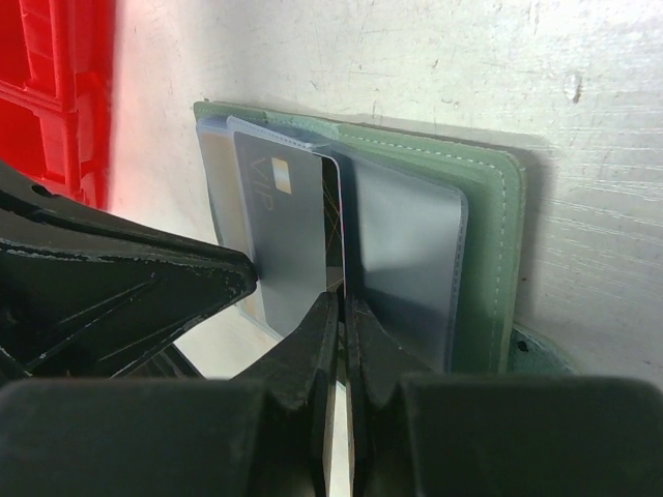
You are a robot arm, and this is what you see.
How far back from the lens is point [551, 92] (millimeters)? 84 mm
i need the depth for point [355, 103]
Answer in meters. 0.128 m
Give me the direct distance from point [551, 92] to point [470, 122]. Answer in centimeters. 2.0 cm
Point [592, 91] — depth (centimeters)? 7.8 cm
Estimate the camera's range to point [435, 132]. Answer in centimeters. 10.9 cm
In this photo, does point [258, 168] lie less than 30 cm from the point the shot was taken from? yep
